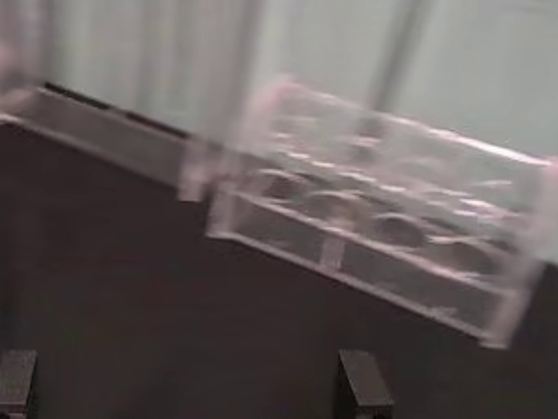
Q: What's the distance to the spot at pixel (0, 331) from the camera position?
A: 33.0 centimetres.
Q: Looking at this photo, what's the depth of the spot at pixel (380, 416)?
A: 15.6 centimetres.
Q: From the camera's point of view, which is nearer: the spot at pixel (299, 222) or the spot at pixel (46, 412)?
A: The spot at pixel (46, 412).
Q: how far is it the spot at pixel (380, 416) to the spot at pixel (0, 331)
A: 22.8 centimetres.
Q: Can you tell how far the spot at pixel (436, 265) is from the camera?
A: 42.3 centimetres.
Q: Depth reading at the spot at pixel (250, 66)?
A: 46.8 centimetres.
